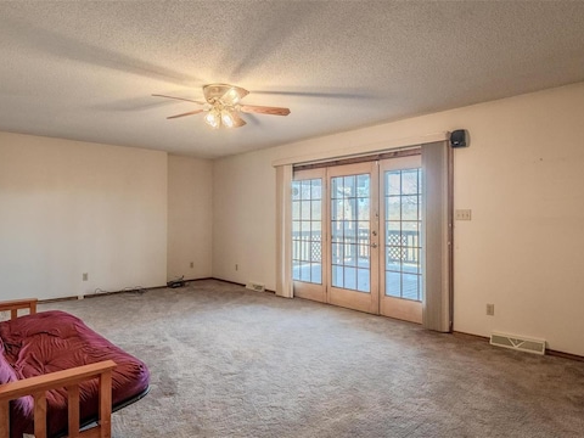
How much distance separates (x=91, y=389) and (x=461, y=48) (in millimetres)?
2961

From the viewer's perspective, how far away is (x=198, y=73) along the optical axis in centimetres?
288

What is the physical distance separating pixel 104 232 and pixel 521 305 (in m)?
5.58

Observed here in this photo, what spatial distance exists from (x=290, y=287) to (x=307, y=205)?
1280 millimetres

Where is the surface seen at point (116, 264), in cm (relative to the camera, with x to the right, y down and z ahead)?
(-282, 73, 591)

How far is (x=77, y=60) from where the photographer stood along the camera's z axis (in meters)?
2.64

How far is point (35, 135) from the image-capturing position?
5103mm

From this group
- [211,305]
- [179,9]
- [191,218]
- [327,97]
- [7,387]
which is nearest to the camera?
[7,387]

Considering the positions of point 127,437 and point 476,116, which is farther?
point 476,116

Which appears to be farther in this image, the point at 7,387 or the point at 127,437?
the point at 127,437

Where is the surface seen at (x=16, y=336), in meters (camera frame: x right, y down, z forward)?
(-1.85, 0.79, 2.46)

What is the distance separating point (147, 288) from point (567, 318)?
5.61 m

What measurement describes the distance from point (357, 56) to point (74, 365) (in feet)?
8.57

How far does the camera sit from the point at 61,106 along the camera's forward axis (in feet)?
12.3

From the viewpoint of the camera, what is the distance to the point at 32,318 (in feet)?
9.00

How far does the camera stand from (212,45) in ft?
7.99

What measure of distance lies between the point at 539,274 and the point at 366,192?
6.72 feet

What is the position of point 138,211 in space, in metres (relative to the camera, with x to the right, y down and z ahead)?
(-2.56, -0.13, 6.15)

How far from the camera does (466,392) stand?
2.63m

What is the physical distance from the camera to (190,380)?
9.14 feet

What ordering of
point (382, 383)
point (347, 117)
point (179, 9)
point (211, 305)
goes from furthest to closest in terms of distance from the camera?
point (211, 305), point (347, 117), point (382, 383), point (179, 9)

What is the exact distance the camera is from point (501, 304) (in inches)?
144

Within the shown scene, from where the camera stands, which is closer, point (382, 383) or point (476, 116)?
point (382, 383)
